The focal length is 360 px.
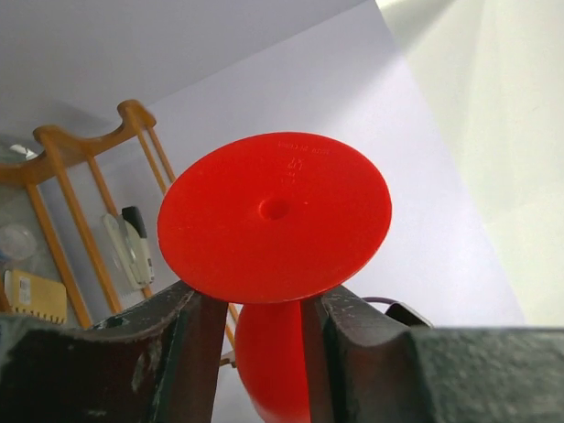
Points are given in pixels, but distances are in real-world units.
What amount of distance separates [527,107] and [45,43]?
3.313ft

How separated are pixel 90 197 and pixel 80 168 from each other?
64mm

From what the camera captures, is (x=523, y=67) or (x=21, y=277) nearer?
(x=21, y=277)

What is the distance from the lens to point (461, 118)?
852mm

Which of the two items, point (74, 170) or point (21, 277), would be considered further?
point (74, 170)

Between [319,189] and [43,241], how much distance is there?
0.75m

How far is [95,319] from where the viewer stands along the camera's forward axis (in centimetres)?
71.7

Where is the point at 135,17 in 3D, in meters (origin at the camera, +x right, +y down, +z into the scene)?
(-0.247, -0.327, 0.603)

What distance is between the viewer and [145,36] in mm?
649

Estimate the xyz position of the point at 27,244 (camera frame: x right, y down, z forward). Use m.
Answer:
(-0.413, 0.053, 0.573)

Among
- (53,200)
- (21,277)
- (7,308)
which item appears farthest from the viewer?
(53,200)

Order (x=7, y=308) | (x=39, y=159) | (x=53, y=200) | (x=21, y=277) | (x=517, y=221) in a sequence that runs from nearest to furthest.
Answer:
(x=7, y=308), (x=21, y=277), (x=39, y=159), (x=53, y=200), (x=517, y=221)

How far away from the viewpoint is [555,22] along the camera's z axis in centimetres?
86.8

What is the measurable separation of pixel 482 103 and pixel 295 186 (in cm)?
91.7

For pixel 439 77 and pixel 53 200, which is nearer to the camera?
pixel 53 200

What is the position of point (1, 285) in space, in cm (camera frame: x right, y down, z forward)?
(-42.1, 11.1, 52.7)

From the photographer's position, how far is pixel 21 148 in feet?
2.58

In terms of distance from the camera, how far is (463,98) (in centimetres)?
85.7

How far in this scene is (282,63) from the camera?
2.764ft

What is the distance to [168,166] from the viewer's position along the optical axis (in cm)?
69.9

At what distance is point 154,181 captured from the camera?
81.4cm

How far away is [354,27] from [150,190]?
612 millimetres

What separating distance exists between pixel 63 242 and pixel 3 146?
0.23 m
